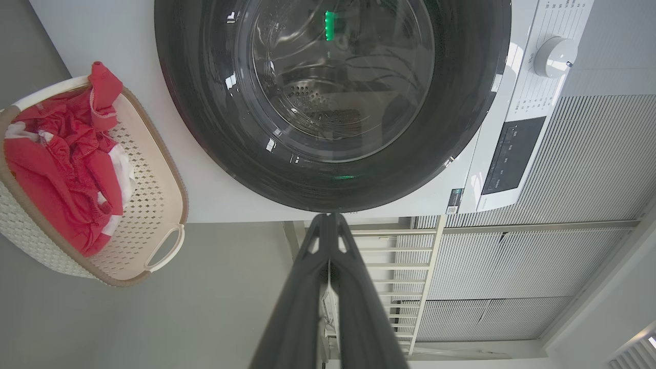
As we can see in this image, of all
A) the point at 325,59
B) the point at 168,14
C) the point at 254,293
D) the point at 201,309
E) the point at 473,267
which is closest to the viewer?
the point at 168,14

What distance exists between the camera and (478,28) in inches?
12.14

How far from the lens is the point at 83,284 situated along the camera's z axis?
17.05 inches

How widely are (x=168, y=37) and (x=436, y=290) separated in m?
2.494

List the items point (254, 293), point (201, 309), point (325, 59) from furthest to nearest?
point (254, 293)
point (201, 309)
point (325, 59)

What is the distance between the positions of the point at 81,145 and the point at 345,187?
432 millimetres

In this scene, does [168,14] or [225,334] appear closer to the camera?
[168,14]

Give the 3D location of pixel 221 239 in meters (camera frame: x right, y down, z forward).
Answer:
(-0.405, 0.150, 0.916)

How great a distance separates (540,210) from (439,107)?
1843 mm

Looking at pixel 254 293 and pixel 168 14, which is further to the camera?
pixel 254 293

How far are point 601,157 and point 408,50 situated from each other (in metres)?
1.824

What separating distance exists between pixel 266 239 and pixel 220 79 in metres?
1.107

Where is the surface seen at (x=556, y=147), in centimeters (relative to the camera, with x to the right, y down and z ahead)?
(131.5, -30.0, 141.2)

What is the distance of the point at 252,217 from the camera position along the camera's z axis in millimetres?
569

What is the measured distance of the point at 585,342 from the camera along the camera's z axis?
209.9 centimetres

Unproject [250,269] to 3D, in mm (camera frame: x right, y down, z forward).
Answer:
(-374, 332, 1164)

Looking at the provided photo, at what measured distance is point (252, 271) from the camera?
117.3cm

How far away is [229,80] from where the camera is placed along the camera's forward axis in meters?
0.390

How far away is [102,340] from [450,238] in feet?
6.443

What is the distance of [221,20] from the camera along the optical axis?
1.095ft

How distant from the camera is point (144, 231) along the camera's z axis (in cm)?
47.7

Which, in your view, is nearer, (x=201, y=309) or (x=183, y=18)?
(x=183, y=18)

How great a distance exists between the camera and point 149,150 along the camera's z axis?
1.502 ft
